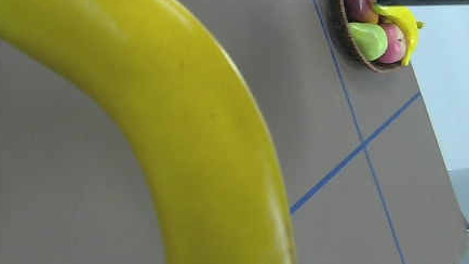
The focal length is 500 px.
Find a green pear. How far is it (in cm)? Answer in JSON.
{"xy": [369, 35], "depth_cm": 97.6}
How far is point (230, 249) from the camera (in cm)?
11.9
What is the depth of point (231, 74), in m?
0.13
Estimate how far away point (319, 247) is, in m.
0.79
